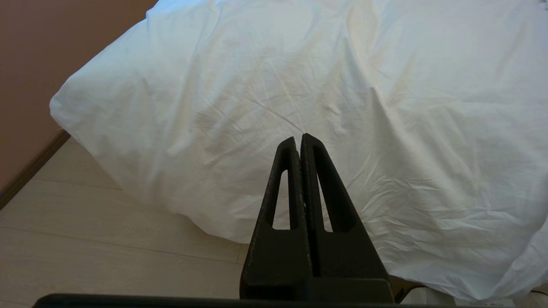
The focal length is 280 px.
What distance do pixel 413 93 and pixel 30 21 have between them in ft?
4.036

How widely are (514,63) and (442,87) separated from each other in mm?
103

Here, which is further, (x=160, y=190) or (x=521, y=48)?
(x=160, y=190)

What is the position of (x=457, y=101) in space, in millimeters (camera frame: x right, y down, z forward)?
(249, -79, 379)

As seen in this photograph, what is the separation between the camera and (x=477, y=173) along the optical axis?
15.23 inches

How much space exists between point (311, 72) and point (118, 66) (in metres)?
0.320

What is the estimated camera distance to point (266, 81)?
423 mm

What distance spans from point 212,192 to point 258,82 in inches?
8.87

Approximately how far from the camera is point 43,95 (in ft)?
3.379

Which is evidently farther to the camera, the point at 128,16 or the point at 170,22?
the point at 128,16

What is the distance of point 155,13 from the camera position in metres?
0.503

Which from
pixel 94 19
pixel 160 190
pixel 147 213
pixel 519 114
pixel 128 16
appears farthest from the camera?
pixel 128 16

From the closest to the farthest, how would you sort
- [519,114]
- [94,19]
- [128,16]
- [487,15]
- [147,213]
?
[519,114]
[487,15]
[147,213]
[94,19]
[128,16]

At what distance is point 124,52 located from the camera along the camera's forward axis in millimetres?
469

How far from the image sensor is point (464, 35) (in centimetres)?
40.9

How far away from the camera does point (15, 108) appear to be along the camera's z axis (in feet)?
3.126

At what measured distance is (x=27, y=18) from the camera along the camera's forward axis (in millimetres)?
940

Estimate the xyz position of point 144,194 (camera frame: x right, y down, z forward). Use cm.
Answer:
(-28.6, 7.8, 61.1)

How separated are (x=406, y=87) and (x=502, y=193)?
199 mm

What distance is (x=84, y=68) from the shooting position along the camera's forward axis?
19.17 inches

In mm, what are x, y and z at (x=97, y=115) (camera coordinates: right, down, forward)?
(-319, -79, 502)

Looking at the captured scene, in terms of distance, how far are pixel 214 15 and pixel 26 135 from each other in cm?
96.7

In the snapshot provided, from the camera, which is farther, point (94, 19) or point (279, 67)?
point (94, 19)
